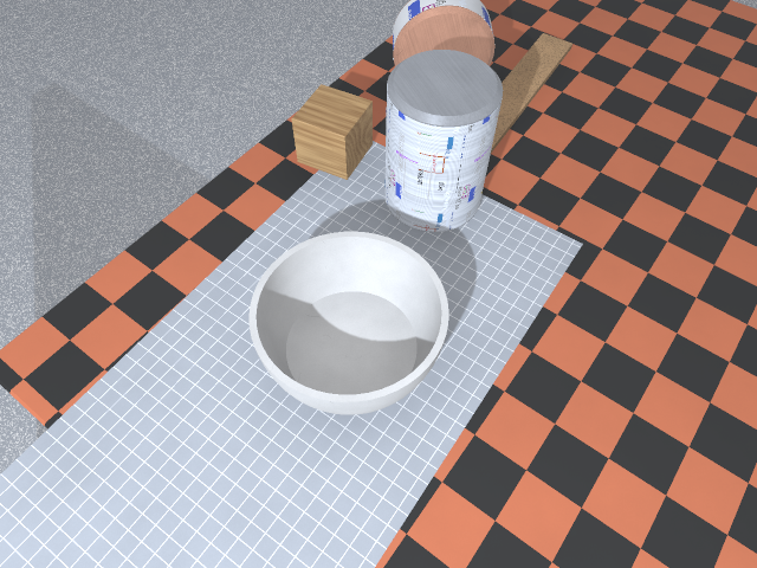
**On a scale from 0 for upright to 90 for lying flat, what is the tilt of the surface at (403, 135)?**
0°

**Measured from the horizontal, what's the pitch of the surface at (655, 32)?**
0°

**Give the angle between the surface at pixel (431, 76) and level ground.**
0°

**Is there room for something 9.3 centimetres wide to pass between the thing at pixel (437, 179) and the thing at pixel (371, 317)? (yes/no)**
No

